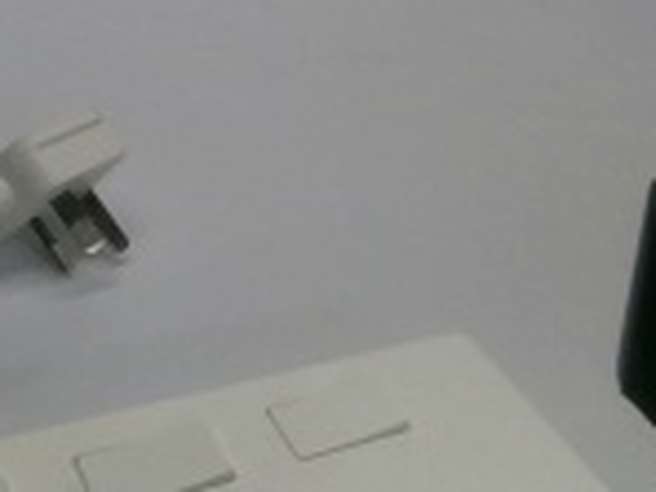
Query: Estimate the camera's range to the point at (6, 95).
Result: The camera is 314mm from the point at (6, 95).
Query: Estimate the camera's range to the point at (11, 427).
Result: The camera is 214mm from the point at (11, 427).
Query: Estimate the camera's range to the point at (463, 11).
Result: The camera is 472mm from the point at (463, 11).
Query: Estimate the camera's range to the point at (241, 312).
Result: The camera is 268mm from the point at (241, 312).
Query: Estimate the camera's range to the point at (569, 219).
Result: The camera is 353mm from the point at (569, 219).
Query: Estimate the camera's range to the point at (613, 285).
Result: The camera is 330mm from the point at (613, 285).
